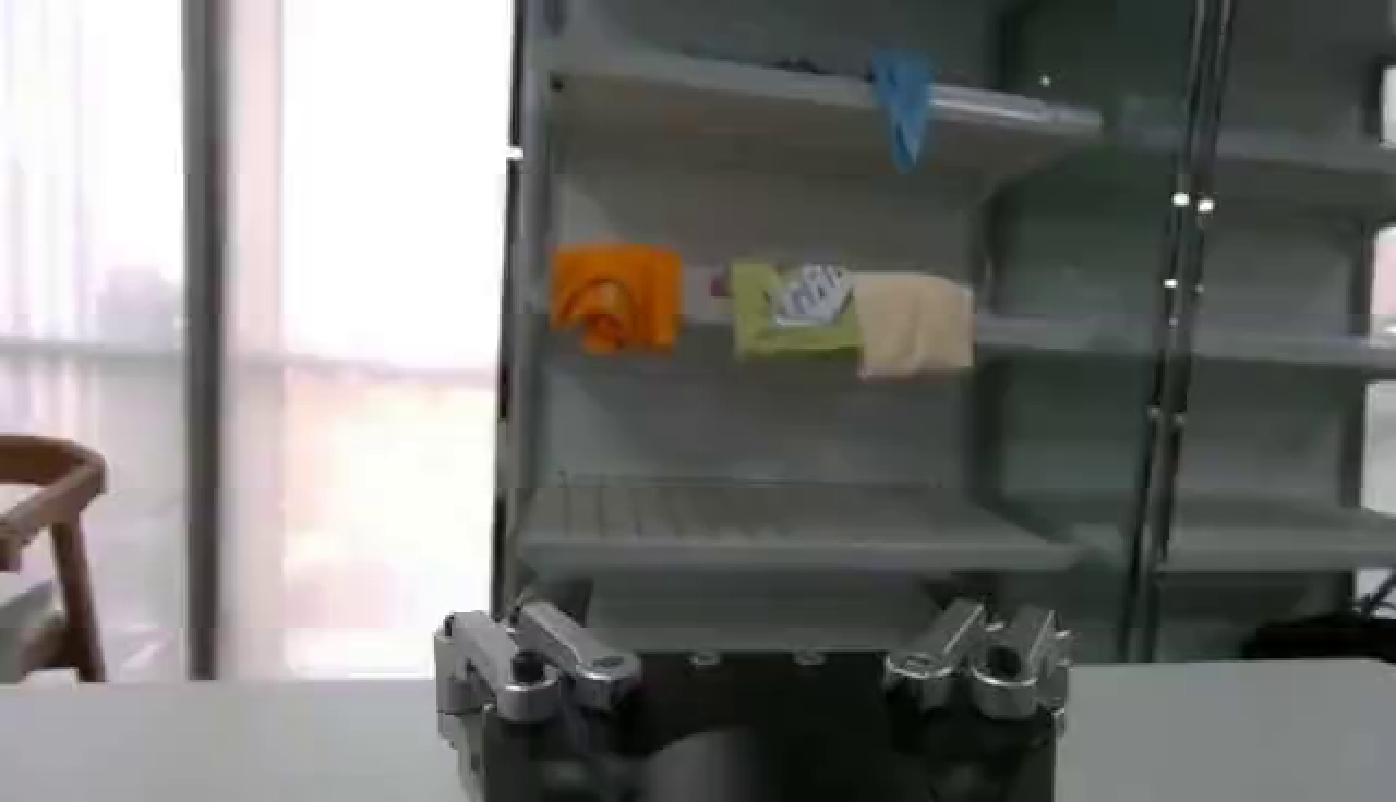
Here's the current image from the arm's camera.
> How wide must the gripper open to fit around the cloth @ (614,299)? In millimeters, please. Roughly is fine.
181
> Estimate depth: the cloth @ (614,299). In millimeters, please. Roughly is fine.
999
